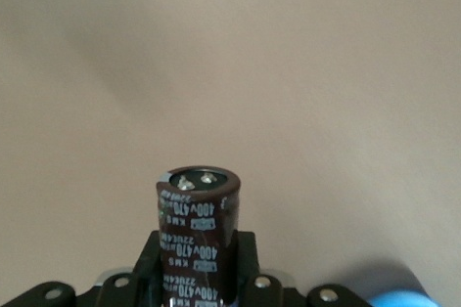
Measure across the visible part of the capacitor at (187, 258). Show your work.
True span: about 2.6 cm
Endpoints: (161, 258), (236, 258)
Span in pixels = 236 - 161 = 75 px
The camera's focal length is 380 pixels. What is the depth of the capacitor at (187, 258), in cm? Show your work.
Depth = focal length * true span / span in pixels = 380 * 2.6 / 75 = 13.2 cm
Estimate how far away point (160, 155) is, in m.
0.308
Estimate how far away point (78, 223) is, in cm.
32.6
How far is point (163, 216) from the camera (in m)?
0.131
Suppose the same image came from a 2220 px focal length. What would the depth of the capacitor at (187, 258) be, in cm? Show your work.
Depth = focal length * true span / span in pixels = 2220 * 2.6 / 75 = 77.0 cm
